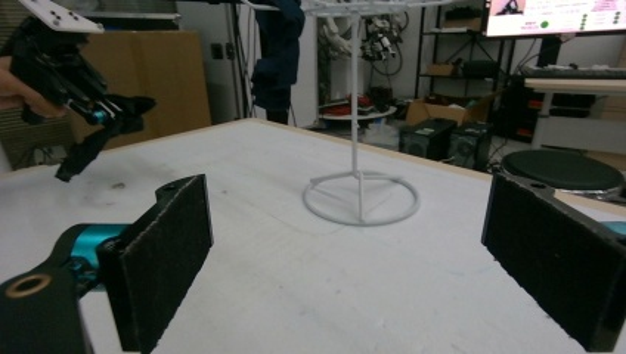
The camera is separated from the surface at x=579, y=133 by 5 ft.
The surface at x=164, y=86 is at a depth of 6 ft.
The surface at x=195, y=34 appears at a camera distance of 7 ft.
A straight line from the surface at x=516, y=46 to the surface at x=142, y=171 would be 10 ft long.
